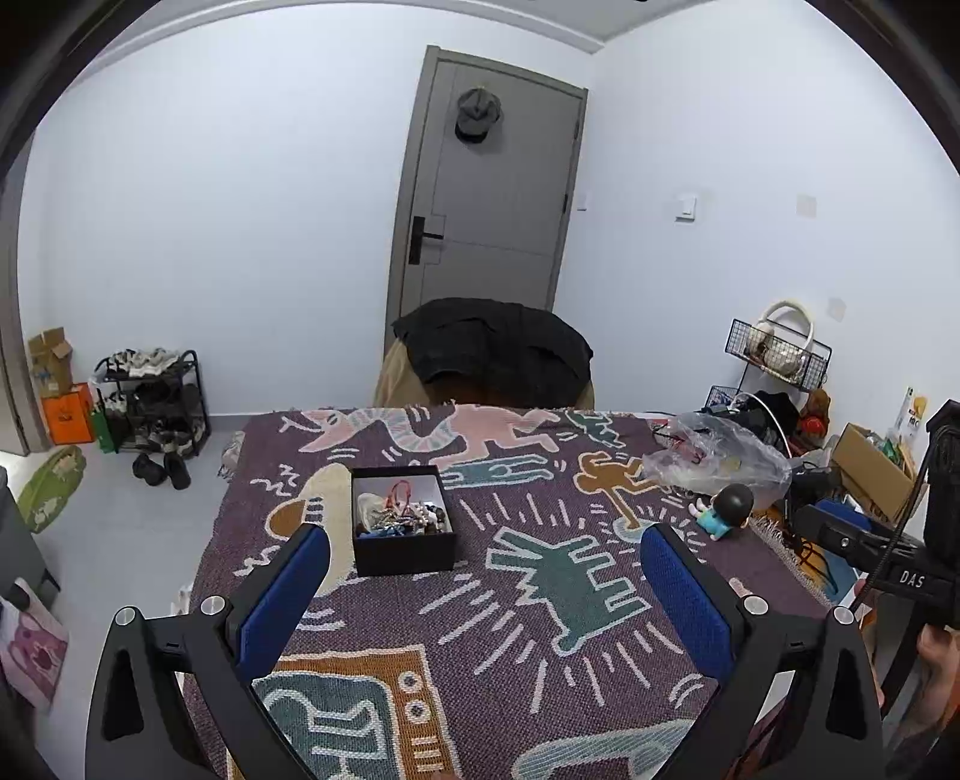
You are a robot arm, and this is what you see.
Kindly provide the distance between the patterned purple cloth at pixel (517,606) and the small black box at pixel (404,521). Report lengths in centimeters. 14.7
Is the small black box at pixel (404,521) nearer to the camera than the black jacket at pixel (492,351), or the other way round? small black box
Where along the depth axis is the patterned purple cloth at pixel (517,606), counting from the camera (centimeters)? 34.1
